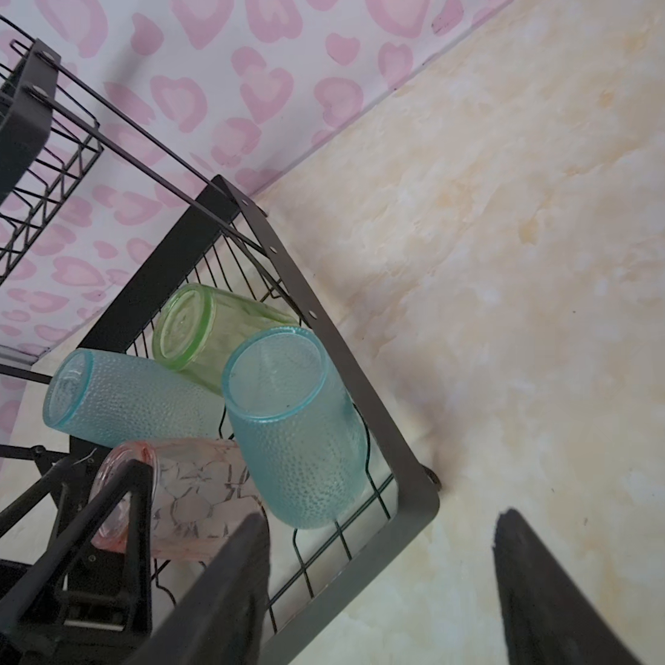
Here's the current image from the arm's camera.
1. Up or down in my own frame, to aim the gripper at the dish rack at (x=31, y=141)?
Up.
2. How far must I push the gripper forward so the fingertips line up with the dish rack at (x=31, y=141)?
About 15.8cm.
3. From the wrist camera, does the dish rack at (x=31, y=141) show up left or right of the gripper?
Left.
